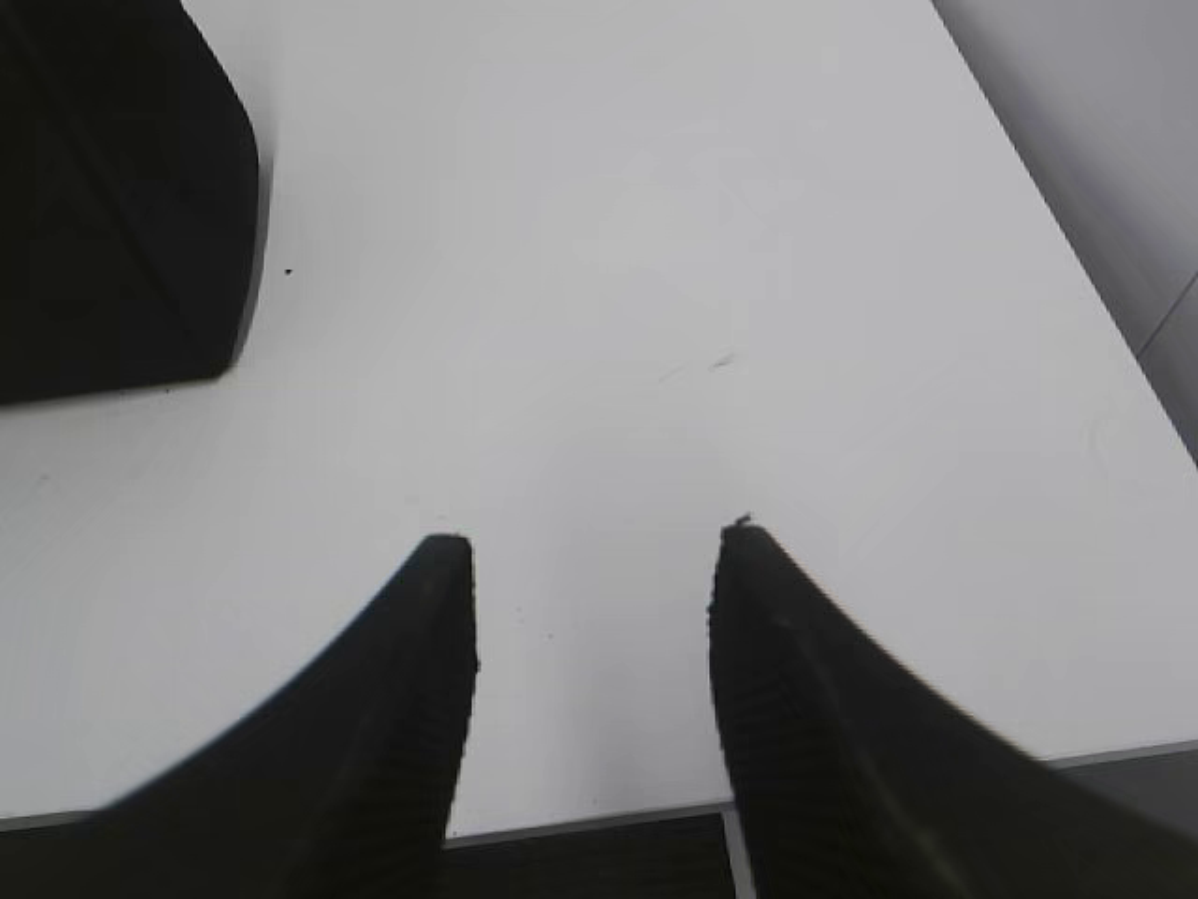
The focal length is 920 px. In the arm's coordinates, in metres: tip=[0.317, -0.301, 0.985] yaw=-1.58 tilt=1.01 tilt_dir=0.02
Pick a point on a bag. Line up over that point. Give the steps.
Bag: at (113, 208)
Spot straight below the gripper: (621, 851)
Gap right in the image ~ -0.150 m
Gap up in the image ~ 0.170 m
Image right, in the arm's axes = (cos(yaw), sin(yaw)) = (cos(-1.58), sin(-1.58)) = (-0.009, -1.000)
Image up, in the arm's axes = (-sin(yaw), cos(yaw)) = (1.000, -0.009)
Move = gap right * image right + gap up * image up = -0.150 * (-0.009, -1.000) + 0.170 * (1.000, -0.009) = (0.171, 0.148) m
Target = tip + move = (0.317, -0.301) + (0.171, 0.148) = (0.488, -0.153) m
Length of the move = sqrt(0.171**2 + 0.148**2) = 0.226 m
Lined up to begin with (within 0.02 m)? 0.226 >= 0.02, so no
